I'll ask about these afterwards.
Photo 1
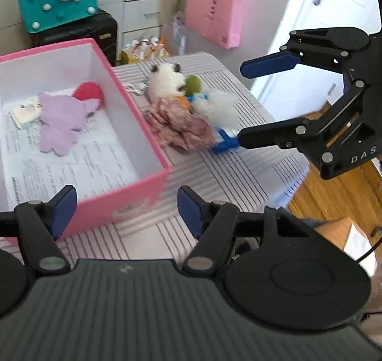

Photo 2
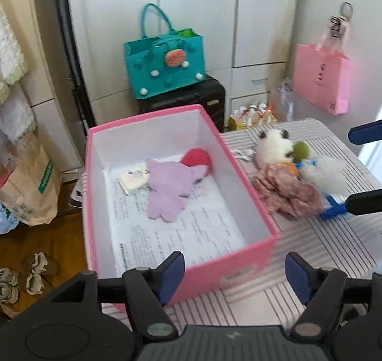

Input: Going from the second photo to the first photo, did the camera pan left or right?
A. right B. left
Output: A. right
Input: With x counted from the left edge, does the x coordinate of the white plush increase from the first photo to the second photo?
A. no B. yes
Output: B. yes
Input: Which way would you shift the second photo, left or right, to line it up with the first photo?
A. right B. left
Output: B. left
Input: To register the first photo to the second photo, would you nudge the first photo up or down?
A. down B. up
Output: A. down
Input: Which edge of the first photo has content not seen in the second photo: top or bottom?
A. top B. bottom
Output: B. bottom
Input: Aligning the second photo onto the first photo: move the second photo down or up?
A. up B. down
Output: A. up
